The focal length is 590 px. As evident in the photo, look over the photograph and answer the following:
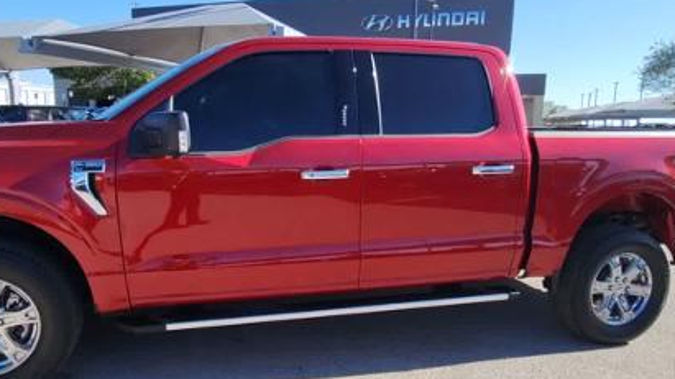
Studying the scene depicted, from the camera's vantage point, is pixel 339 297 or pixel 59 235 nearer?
pixel 59 235

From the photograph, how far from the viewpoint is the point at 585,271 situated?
3987 mm

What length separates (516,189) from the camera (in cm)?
376

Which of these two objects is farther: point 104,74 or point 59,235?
point 104,74

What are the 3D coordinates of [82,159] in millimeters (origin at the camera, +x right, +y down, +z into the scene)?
(-1332, -155, 2996)

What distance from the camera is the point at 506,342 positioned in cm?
415

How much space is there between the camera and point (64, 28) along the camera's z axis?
15914 mm

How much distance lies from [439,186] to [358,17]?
32.2m

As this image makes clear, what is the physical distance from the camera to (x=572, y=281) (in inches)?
158

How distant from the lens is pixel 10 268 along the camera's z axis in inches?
116

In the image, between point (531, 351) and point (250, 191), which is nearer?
point (250, 191)

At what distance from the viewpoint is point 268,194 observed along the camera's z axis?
129 inches

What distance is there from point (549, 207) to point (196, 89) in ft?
7.59

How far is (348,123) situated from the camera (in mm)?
3475

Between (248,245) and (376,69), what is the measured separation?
1318 mm

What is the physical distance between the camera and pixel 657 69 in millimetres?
27708

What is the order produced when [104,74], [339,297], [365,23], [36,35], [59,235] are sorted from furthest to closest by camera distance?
1. [104,74]
2. [365,23]
3. [36,35]
4. [339,297]
5. [59,235]

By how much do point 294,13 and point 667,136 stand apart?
109ft

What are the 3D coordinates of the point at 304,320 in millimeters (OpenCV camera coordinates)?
(-254, 997, 4441)

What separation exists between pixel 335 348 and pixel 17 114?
14.9 meters

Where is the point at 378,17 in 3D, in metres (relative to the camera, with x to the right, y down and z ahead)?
(2.26, -9.76, 33.94)

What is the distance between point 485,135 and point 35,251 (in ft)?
8.91

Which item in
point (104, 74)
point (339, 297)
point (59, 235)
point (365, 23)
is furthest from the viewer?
point (104, 74)
